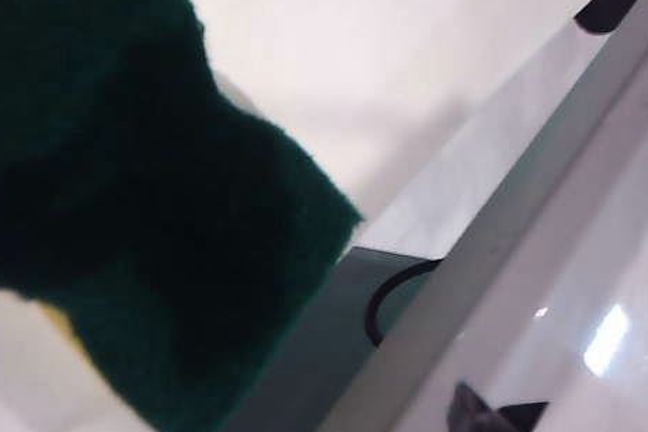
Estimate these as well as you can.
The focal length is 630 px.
(1) Report the horizontal and vertical correction that brings the gripper in line with the sponge. Give it in inches. Roughly is fine. Leave out the unit. Use signs: + is right and down.
Solution: [-1, -1]
